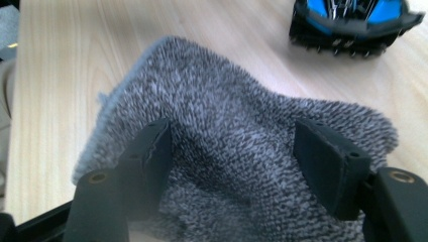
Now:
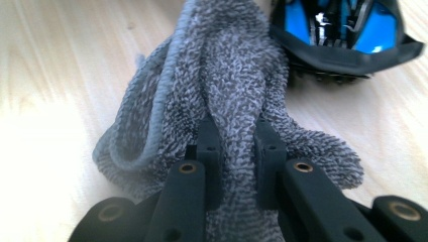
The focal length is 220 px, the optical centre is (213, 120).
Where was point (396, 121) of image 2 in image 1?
[410, 90]
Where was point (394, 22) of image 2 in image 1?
[398, 4]
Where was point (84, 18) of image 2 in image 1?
[146, 16]
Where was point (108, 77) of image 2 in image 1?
hidden
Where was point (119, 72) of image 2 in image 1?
hidden
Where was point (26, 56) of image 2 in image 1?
[101, 40]
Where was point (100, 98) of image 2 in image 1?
hidden
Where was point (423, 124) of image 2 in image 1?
out of view
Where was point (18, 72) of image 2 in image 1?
[94, 50]
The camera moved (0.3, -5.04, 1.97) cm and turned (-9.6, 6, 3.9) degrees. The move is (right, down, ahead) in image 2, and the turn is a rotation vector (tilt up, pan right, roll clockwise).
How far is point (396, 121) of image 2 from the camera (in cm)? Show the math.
In image 1: (410, 90)
Lens distortion: small
With the camera's turn undone = (410, 90) rotated by (9.6, -6, -3.9) degrees = (375, 43)
Shift in y = 43 − 121 = -78 px
Pixels from centre = 43 − 120 = -77 px
Depth = (focal length × move down − pixels from centre × move ahead) / shift = (220 × (-5.04) − (-77) × 1.97) / (-78) = (-1108.8 − (-151.69)) / (-78) = -957.11 / (-78) = 12.3 cm
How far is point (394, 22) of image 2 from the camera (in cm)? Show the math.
In image 1: (398, 4)
Lens distortion: small
With the camera's turn undone = (398, 4) rotated by (9.6, -6, -3.9) degrees = (370, -48)
Shift in y = -48 − 22 = -70 px
Pixels from centre = -48 − 120 = -168 px
Depth = (focal length × move down − pixels from centre × move ahead) / shift = (220 × (-5.04) − (-168) × 1.97) / (-70) = (-1108.8 − (-330.96)) / (-70) = -777.84 / (-70) = 11.1 cm
